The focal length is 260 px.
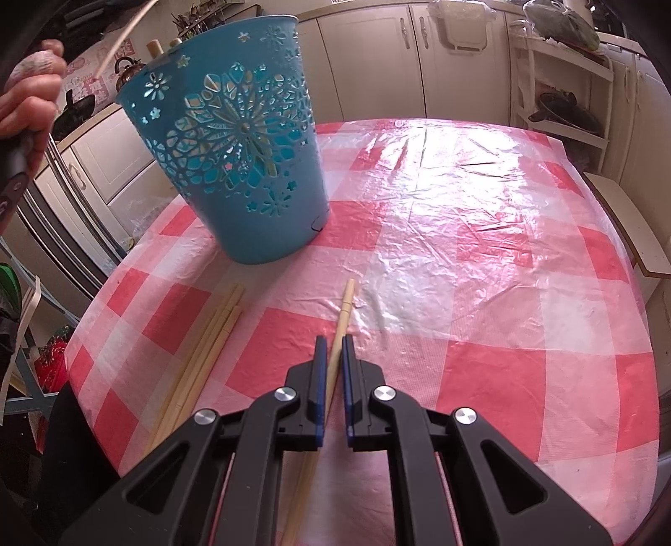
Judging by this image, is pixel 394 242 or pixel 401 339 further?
pixel 394 242

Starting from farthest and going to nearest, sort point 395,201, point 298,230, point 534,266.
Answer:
point 395,201 > point 298,230 > point 534,266

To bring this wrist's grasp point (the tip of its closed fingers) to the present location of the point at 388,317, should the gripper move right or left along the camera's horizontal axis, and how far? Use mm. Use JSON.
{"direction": "right", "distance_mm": 27}

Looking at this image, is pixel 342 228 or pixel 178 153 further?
pixel 342 228

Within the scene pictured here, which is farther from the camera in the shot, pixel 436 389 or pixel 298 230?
pixel 298 230

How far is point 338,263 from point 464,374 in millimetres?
103

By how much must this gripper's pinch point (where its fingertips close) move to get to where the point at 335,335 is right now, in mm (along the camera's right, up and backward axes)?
(-1, 8, -7)

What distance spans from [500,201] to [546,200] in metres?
0.051

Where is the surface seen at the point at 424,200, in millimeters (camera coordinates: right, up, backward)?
(72, 64, -192)

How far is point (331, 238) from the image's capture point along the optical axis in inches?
7.43

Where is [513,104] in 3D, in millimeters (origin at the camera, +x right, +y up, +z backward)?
(692, 686, -638)

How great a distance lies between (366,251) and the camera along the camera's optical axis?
0.172 metres

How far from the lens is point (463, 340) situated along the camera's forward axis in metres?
0.115

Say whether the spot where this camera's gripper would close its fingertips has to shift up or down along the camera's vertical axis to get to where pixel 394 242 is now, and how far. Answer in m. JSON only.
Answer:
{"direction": "up", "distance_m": 0.062}

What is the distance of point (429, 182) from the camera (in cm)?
20.7

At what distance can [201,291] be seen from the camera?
7.26 inches

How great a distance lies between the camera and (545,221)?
0.483 ft

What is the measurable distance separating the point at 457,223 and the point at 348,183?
112mm

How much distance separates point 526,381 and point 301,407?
4.02 inches

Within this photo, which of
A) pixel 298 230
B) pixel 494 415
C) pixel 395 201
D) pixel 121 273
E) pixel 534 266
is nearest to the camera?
pixel 494 415

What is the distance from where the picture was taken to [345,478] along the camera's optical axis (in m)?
0.087

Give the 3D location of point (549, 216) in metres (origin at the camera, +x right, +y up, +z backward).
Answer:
(0.171, 0.052, -0.149)

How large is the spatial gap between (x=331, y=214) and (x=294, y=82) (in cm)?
11.2

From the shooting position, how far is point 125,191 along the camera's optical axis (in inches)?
30.61

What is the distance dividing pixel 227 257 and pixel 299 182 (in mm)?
94

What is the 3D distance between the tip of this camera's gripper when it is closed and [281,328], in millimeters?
39

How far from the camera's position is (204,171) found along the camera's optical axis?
0.120m
